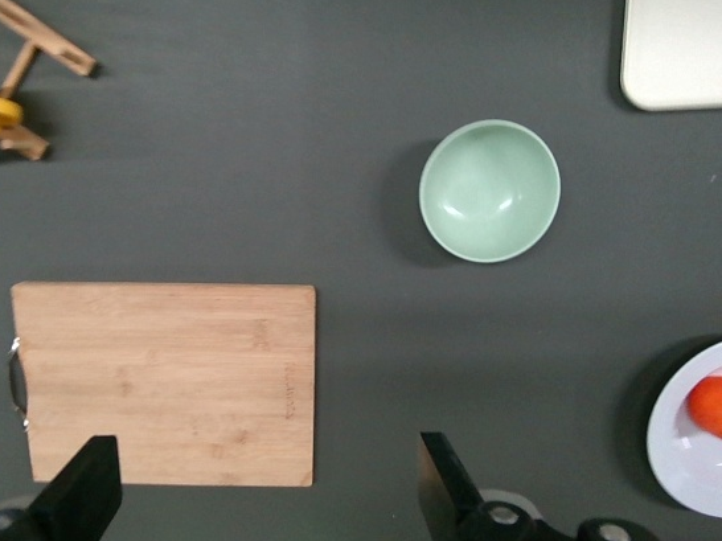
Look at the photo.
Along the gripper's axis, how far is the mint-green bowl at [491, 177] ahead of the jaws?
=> 14.9 inches or so.
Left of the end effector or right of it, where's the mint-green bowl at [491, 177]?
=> Right.
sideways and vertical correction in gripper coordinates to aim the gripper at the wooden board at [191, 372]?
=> Shift 4.5 inches to the left and 3.3 inches down.
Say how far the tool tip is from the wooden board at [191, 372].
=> I estimate 16.8 inches.
